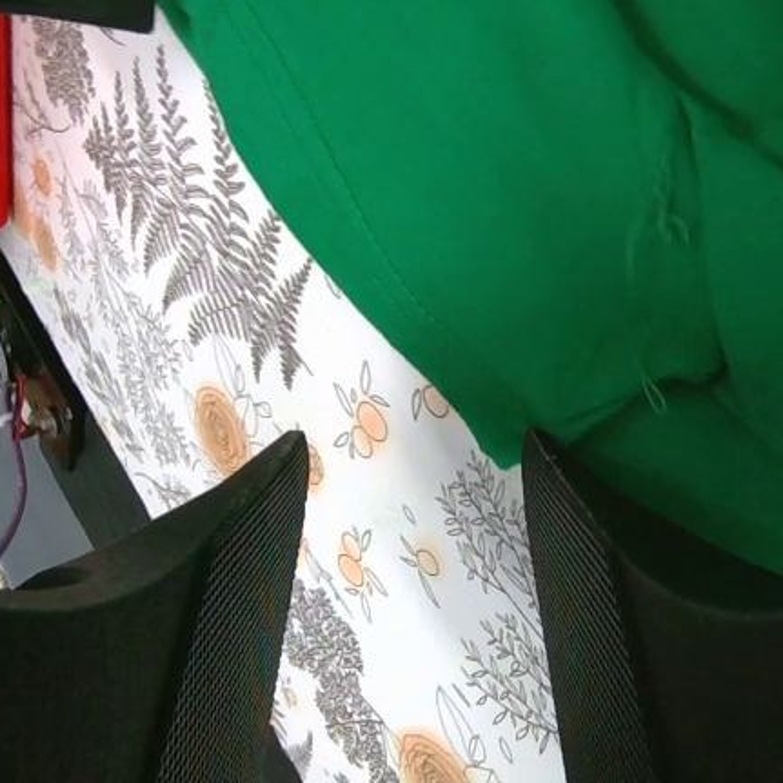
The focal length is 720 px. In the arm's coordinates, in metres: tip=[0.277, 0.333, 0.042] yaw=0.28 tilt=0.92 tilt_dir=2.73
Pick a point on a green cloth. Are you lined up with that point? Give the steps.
Green cloth: at (647, 173)
Going straight down, the gripper lands at: (468, 423)
Error right in the image ≈ 0.044 m
Error up in the image ≈ 0.058 m
Image right, in the arm's axes = (cos(yaw), sin(yaw)) = (cos(0.28), sin(0.28)) = (0.961, 0.276)
Image up, in the arm's axes = (-sin(yaw), cos(yaw)) = (-0.276, 0.961)
Move = error right × image right + error up × image up = 0.044 × (0.961, 0.276) + 0.058 × (-0.276, 0.961) = (0.026, 0.068) m
New position = tip + move = (0.277, 0.333) + (0.026, 0.068) = (0.303, 0.401) m
Distance to move = √(0.026² + 0.068²) = 0.073 m
Lined up (within 0.02 m)? 0.073 ≥ 0.02, so no
